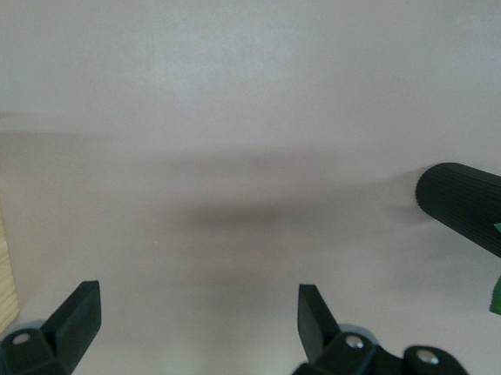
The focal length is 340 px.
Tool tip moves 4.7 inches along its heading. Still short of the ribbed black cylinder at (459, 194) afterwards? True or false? true
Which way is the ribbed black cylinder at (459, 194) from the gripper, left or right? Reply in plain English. Right, no doubt.
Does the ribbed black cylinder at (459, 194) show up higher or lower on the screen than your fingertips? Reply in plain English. In the shot, the ribbed black cylinder at (459, 194) appears higher than the fingertips.
